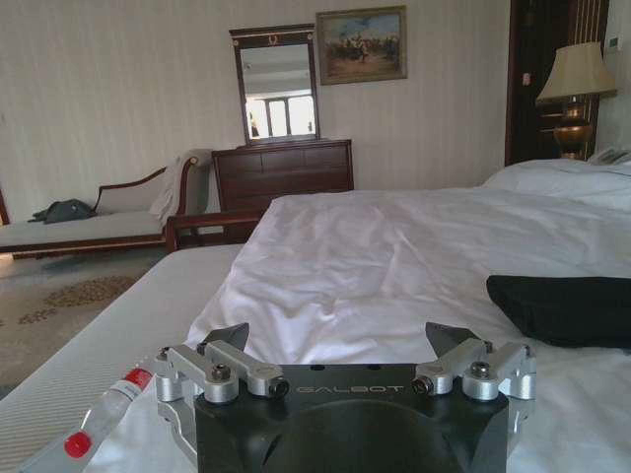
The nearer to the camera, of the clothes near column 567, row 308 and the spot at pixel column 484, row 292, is the clothes near column 567, row 308.
